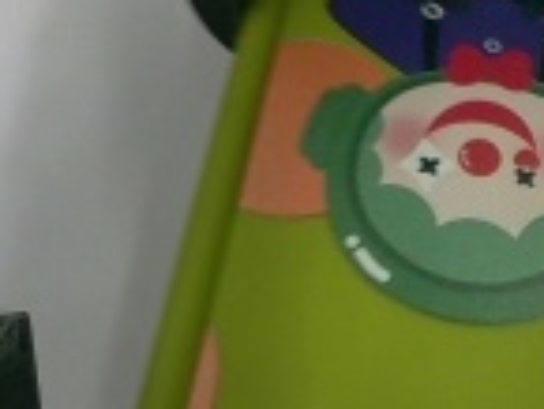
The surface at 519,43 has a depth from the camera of 0.103 m.
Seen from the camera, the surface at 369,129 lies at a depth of 0.099 m.
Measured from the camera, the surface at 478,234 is 0.090 m away.
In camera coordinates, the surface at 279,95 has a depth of 0.104 m.
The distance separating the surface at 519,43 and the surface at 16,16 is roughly 0.192 m.
